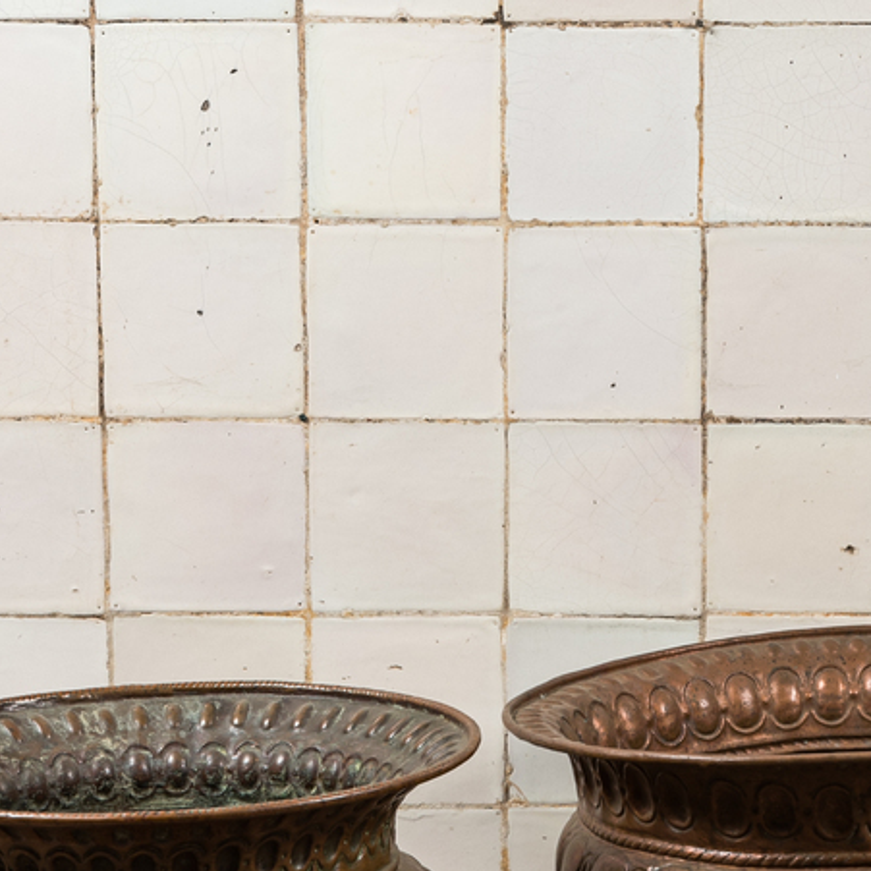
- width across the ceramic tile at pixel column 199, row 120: 0.13 metres
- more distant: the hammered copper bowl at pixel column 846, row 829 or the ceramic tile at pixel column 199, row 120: the ceramic tile
